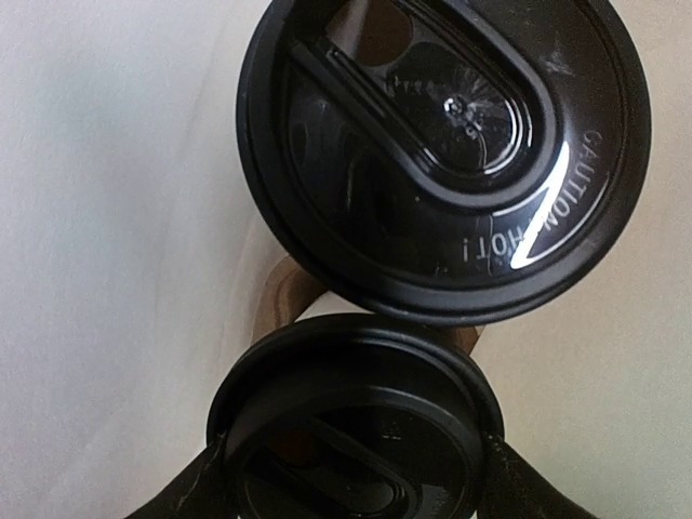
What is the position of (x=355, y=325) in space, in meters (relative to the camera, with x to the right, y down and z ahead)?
(0.001, 0.014, 0.086)

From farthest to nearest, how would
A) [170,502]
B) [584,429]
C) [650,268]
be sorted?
[584,429] > [650,268] > [170,502]

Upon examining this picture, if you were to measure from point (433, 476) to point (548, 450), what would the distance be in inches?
6.91

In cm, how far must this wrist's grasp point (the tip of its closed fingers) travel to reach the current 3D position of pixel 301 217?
6.9

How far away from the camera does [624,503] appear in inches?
7.47

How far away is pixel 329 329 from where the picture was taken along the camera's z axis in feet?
0.28

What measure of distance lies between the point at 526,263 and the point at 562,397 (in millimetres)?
145

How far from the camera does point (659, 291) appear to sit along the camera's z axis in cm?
16.1

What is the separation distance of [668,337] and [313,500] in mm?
221

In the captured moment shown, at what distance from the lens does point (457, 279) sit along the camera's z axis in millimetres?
100

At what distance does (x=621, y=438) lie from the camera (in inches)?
7.17

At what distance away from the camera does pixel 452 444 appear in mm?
76

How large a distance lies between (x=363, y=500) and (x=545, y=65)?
13.1 centimetres

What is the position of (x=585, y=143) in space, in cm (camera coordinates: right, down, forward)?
(6.9, -3.7, 8.9)

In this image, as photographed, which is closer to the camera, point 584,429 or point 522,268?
point 522,268

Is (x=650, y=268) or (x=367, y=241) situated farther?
(x=650, y=268)

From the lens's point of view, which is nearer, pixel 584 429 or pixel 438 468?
pixel 438 468

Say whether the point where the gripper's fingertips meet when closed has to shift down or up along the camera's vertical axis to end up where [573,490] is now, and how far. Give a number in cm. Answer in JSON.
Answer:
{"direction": "down", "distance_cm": 10.9}

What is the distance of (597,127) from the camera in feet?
0.29

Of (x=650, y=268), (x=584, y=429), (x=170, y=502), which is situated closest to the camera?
(x=170, y=502)

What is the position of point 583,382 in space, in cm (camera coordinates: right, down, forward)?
(13.9, 6.9, 18.3)

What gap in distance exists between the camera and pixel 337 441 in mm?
77

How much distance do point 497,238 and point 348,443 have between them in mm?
68

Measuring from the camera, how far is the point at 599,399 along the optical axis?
0.597 feet

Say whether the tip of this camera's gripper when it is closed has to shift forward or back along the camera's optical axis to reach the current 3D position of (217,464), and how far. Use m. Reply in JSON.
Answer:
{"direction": "back", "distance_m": 0.018}

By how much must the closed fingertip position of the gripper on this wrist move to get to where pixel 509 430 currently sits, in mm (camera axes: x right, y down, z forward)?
(98, 50, 107)

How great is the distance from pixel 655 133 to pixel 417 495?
0.21 meters
